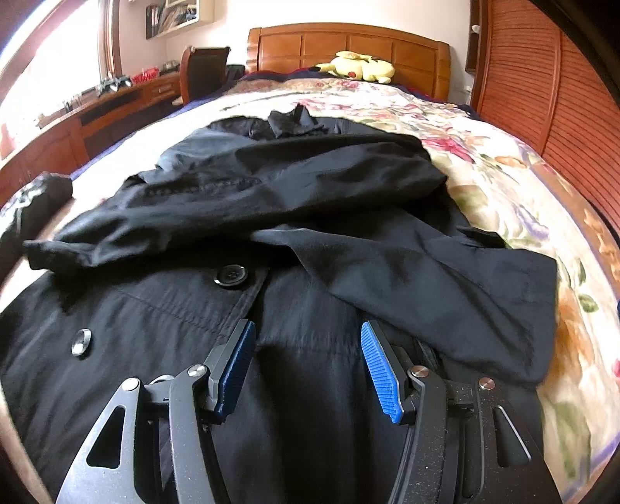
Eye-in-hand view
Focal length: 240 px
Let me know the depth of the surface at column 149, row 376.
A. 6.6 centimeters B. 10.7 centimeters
B
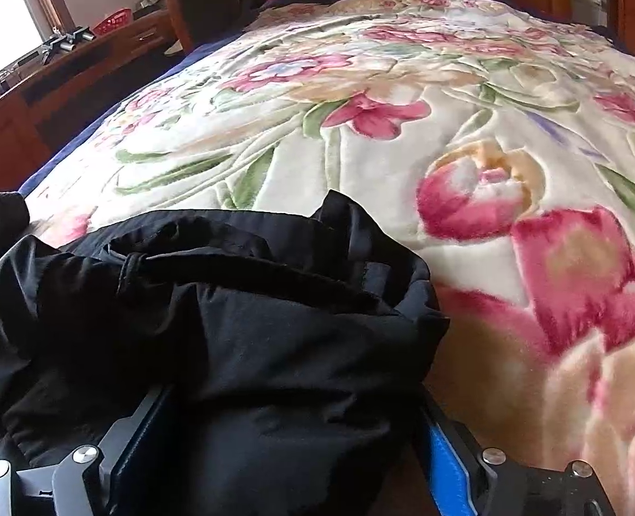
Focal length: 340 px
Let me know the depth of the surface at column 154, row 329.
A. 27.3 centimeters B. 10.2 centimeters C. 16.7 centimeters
B
